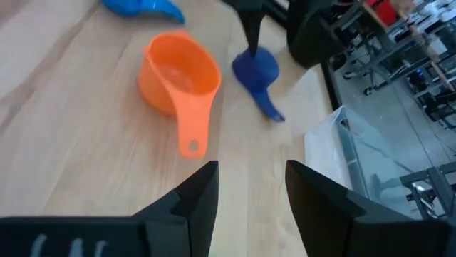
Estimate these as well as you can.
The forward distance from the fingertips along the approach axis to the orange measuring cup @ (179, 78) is 194 mm.
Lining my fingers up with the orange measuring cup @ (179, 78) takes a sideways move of 72 mm to the left.
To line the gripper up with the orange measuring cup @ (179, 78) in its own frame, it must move 16 mm up.
